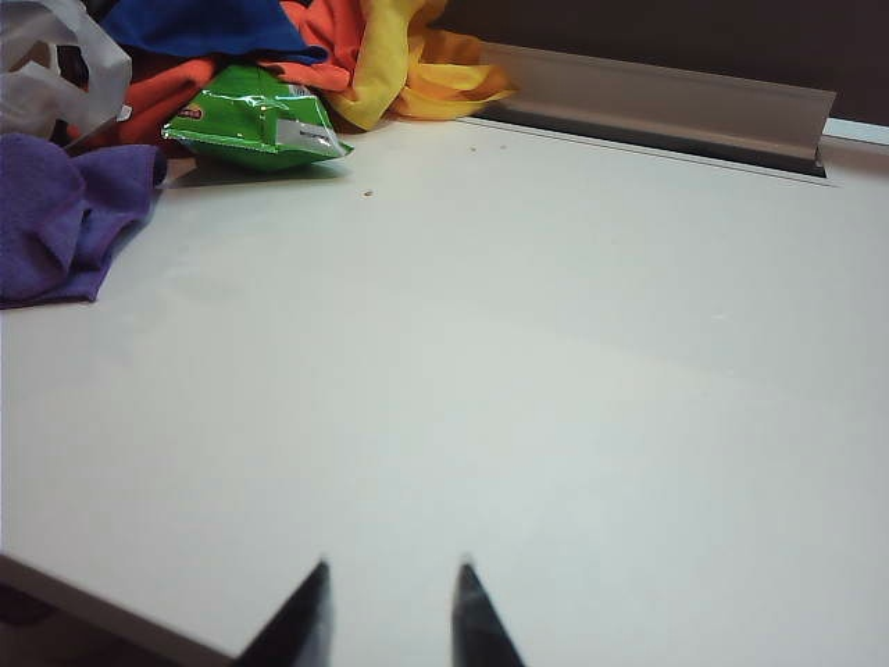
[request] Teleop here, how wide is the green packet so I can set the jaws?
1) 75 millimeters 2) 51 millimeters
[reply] 1) 75 millimeters
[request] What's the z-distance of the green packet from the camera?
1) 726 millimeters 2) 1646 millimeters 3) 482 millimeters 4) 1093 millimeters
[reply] 3) 482 millimeters
